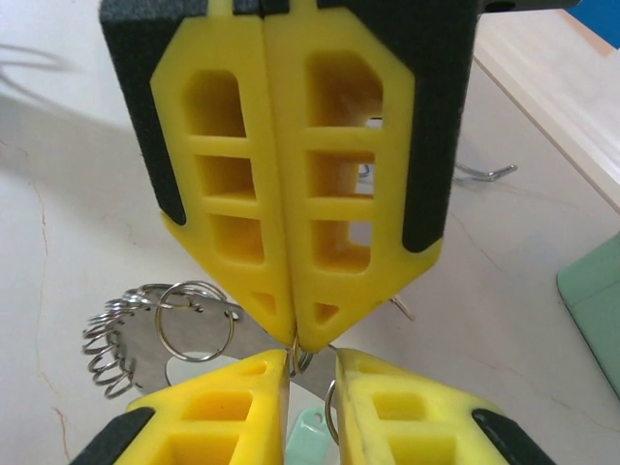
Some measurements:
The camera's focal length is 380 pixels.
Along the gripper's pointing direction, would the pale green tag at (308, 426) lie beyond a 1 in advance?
Yes
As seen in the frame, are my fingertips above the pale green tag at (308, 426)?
Yes
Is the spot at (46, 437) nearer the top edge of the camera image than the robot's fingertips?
No
